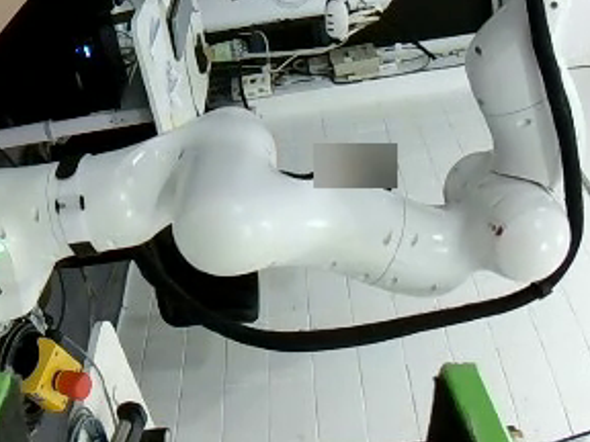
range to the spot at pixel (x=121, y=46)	2.95 meters
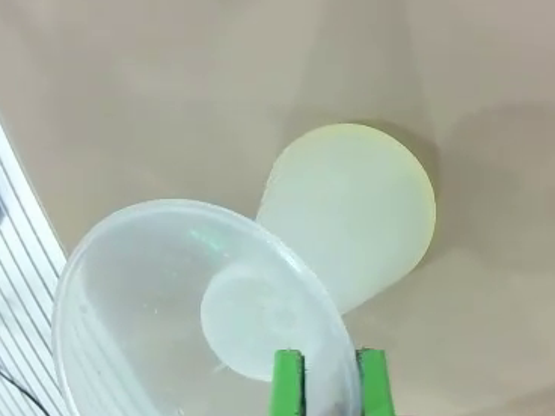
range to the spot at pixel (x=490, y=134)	0.30 meters
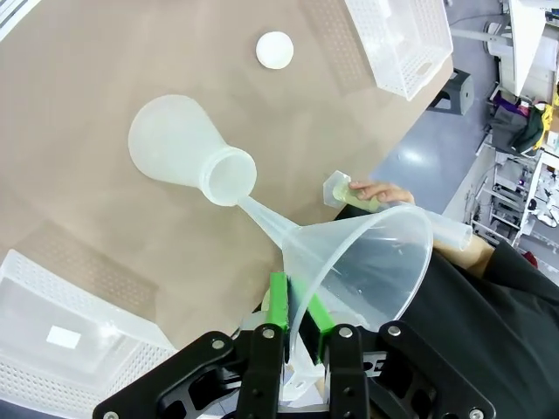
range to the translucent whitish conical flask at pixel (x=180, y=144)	0.27 meters
